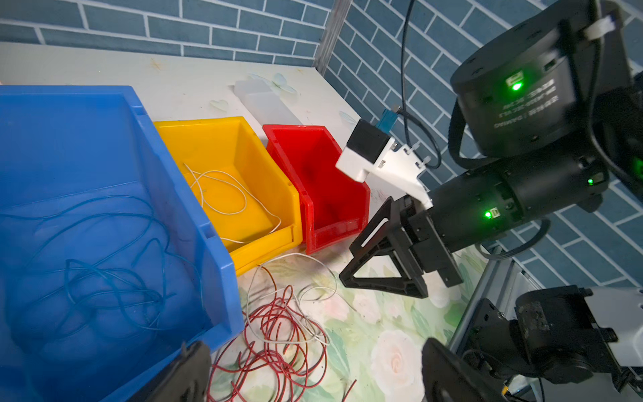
[request] If the camera pans right, will the blue plastic bin at (83, 149) drift toward the middle of the frame?
A) yes B) no
[reply] B
[request] If this image were displayed normally, would the blue plastic bin at (83, 149) show up on the right or left half?
A) left B) right
[reply] A
